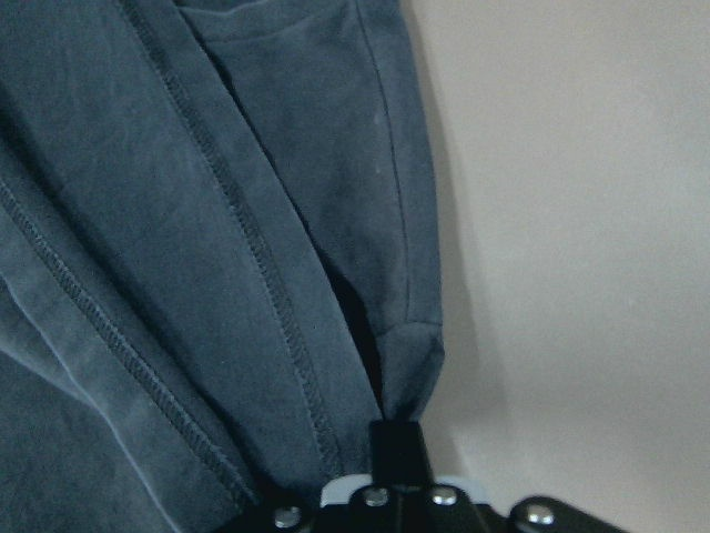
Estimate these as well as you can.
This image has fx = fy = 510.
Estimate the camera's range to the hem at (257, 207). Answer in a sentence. It's roughly 19.5 centimetres from the lens.
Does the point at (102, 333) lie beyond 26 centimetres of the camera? nope
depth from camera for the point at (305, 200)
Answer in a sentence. It's about 19.9 centimetres away.
